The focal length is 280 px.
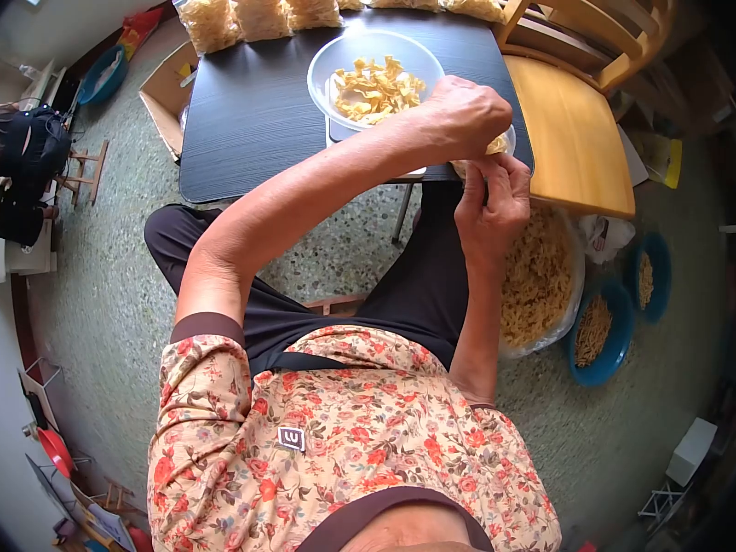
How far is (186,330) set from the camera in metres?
0.172

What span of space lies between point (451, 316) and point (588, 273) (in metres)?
0.987

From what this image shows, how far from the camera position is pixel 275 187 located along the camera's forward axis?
0.217m

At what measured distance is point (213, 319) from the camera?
18.6 centimetres

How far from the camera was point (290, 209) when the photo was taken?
21.8 cm

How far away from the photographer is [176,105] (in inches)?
28.36

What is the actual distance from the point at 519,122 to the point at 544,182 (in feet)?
0.463

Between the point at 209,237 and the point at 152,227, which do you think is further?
the point at 152,227

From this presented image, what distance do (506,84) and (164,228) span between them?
673 mm

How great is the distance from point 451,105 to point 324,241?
2.380 ft

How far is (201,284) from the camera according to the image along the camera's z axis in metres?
0.206

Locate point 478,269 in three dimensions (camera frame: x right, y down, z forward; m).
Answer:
(0.123, -0.007, 0.297)

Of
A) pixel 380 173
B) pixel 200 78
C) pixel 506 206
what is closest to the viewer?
pixel 380 173

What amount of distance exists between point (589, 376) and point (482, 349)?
1.165 meters

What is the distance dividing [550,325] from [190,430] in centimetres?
92.3

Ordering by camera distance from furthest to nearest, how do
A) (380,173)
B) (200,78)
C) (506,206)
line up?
(200,78), (506,206), (380,173)

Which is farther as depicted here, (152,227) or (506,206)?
(152,227)

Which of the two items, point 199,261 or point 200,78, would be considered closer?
point 199,261

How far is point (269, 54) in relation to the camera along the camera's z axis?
383mm

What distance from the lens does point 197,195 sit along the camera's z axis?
379mm

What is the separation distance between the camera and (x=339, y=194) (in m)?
0.223

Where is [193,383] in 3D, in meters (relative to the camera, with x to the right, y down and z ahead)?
(-0.117, 0.074, 0.154)

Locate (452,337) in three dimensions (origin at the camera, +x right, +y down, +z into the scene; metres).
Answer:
(0.133, 0.096, 0.424)
